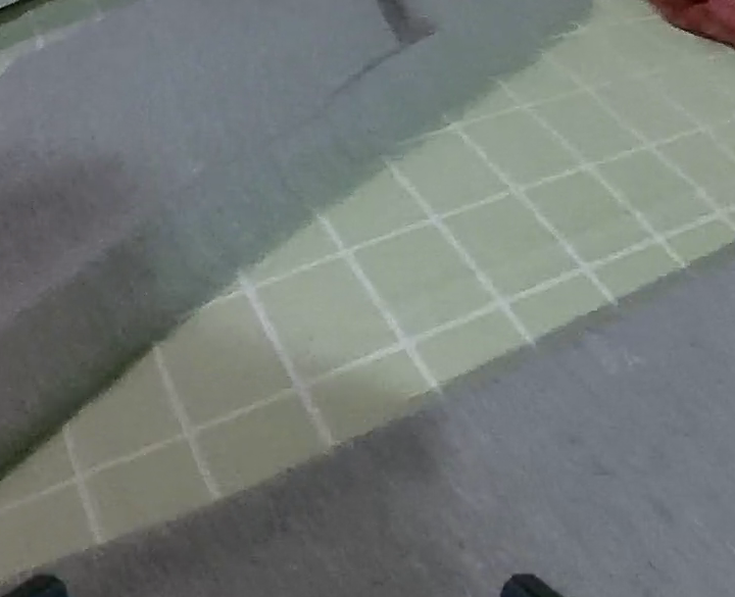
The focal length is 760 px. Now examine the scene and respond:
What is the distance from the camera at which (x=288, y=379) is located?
0.793ft

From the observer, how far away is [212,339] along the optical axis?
25.3 centimetres

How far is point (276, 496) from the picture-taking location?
21.3 centimetres

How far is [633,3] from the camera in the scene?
16.01 inches

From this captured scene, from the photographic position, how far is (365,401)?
0.235 metres

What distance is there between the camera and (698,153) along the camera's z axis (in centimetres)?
31.6

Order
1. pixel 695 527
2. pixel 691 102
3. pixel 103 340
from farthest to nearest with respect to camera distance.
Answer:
pixel 691 102, pixel 103 340, pixel 695 527

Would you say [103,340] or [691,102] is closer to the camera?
[103,340]

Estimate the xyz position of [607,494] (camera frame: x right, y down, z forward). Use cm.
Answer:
(7.2, 5.6, 21.2)

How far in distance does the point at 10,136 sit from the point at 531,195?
0.799 feet

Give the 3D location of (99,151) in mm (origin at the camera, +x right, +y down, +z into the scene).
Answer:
(-118, -68, 323)

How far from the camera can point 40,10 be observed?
42.4 cm

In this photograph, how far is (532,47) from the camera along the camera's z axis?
36.7cm

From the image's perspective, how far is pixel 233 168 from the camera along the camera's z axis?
30.4 centimetres

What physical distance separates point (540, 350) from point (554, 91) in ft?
0.502

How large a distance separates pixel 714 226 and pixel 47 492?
0.266m

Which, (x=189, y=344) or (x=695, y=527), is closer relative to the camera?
(x=695, y=527)

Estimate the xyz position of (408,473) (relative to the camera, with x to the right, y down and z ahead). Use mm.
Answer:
(12, 50, 217)

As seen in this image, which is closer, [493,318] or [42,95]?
[493,318]

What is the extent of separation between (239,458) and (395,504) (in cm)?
5.0

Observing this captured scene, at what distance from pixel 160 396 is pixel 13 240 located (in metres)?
0.107

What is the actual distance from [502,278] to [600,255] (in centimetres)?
4.0

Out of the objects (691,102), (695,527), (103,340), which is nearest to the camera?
(695,527)
